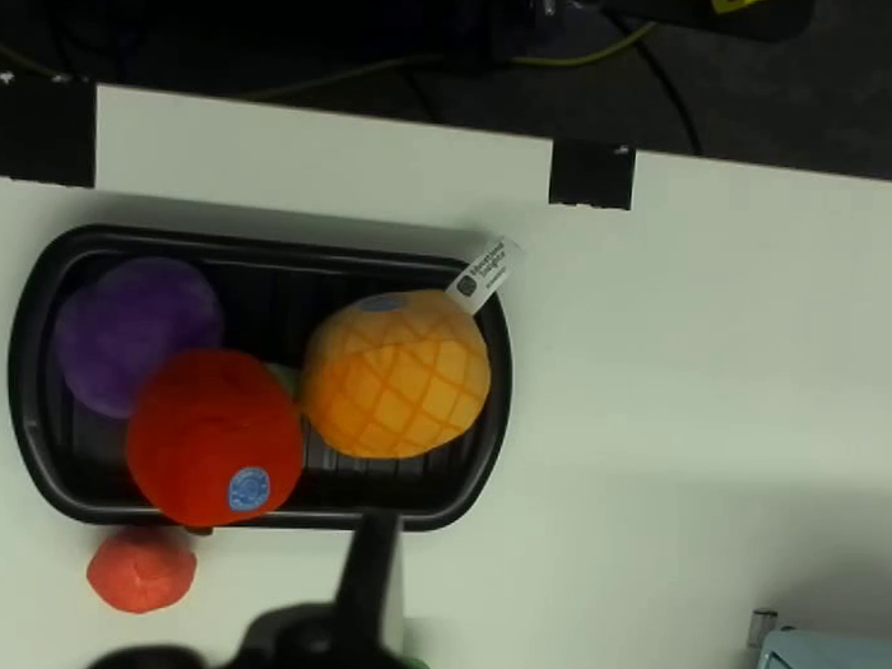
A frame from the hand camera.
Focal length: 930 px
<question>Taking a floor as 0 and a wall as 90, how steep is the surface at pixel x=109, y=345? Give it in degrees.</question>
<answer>20</answer>
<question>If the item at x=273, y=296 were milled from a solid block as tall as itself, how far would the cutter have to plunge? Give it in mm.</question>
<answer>17</answer>
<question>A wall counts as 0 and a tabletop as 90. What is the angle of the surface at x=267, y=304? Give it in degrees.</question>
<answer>89</answer>
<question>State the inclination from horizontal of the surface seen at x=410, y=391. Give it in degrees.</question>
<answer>1</answer>
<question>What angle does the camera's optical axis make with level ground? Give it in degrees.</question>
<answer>75</answer>
